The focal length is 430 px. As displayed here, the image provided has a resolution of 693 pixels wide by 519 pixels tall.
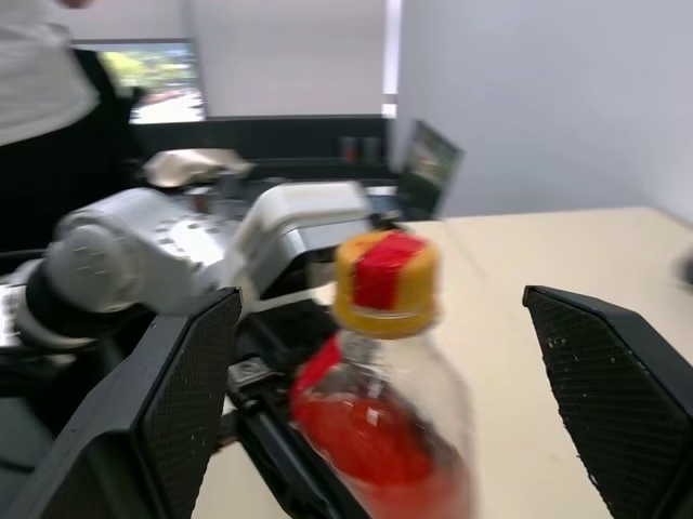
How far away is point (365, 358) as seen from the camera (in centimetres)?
12.3

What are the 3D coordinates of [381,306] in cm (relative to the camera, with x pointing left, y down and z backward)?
(-1.0, 1.1, -10.4)

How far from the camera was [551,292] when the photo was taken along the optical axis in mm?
94

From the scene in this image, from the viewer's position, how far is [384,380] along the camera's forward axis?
0.120 meters

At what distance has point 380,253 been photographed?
108 millimetres

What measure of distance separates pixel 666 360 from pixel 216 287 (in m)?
0.181

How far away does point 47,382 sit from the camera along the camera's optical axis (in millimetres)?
299

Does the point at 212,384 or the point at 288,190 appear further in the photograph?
the point at 288,190

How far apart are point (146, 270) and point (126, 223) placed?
0.027 metres

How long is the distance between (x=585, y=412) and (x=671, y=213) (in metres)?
0.826

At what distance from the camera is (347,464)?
0.129 meters

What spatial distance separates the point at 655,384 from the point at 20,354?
342mm

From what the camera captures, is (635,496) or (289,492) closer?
(635,496)

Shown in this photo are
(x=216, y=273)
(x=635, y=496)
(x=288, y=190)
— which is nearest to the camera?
(x=635, y=496)

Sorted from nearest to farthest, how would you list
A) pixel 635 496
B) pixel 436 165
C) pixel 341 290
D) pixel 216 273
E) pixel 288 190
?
pixel 635 496, pixel 341 290, pixel 288 190, pixel 216 273, pixel 436 165

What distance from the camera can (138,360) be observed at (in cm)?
6.7

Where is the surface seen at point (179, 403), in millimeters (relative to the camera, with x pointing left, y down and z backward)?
(26, 23, -67)

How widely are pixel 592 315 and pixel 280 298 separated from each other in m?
0.115

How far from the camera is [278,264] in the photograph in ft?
0.467

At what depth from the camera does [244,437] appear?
0.151m

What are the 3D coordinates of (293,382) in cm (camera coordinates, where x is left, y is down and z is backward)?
(1.8, 4.5, -15.8)

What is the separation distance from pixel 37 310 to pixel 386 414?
24.1 cm

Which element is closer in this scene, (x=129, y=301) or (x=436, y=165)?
(x=129, y=301)
